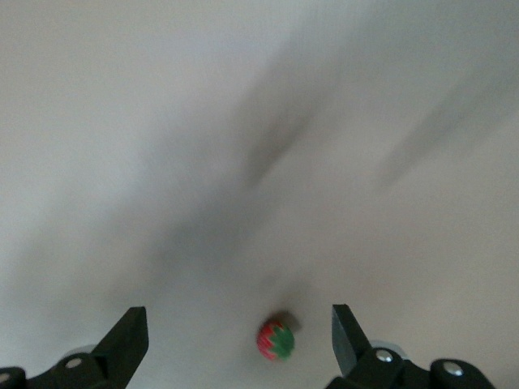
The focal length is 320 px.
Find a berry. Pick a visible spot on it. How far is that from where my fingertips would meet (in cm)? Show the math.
Where the fingertips would meet: pixel (240, 310), depth ≈ 16.4 cm
Berry: pixel (275, 340), depth ≈ 27.8 cm
Ahead = object depth − fingertip depth = 27.8 − 16.4 = 11.4 cm
Right of the fingertips ≈ 2.3 cm
Down from the fingertips ≈ 6.9 cm
Total distance = √(ahead² + right² + down²) = √(11.4² + 2.3² + 6.9²) = 13.5 cm
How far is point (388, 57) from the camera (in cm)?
18.9
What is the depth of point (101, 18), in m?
0.19
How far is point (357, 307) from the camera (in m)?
0.27
